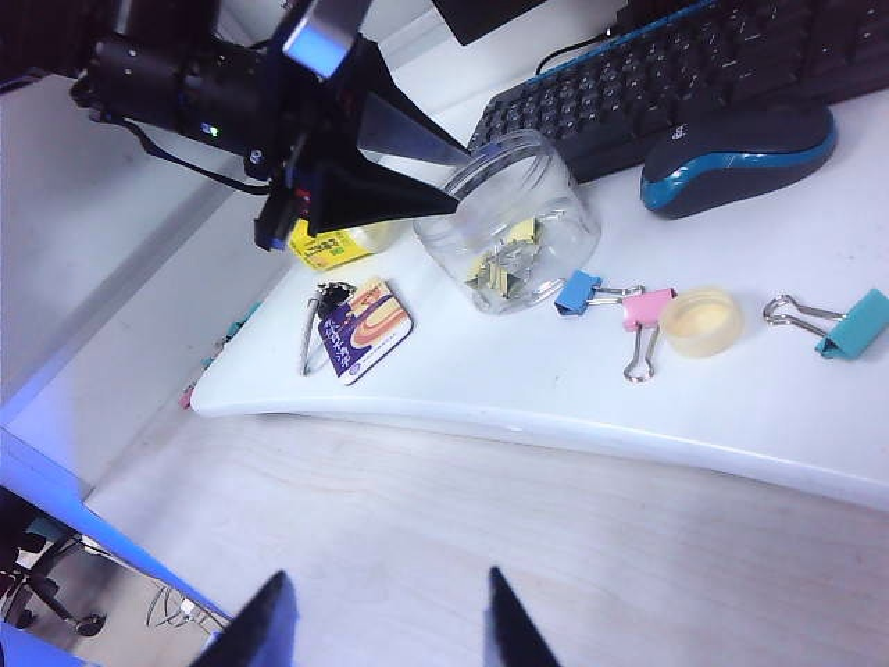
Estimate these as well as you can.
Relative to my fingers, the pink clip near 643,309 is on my right.
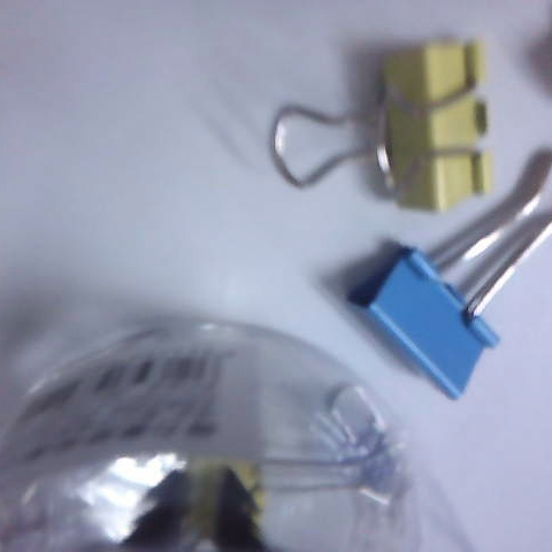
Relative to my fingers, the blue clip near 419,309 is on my right.
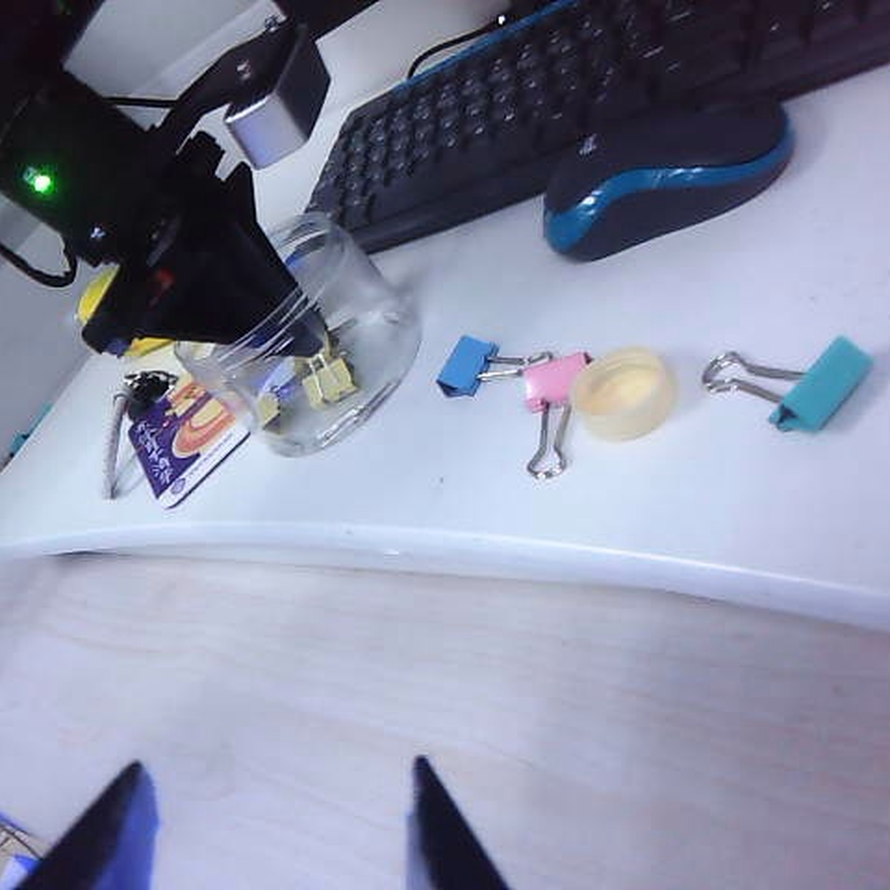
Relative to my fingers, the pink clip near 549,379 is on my right.
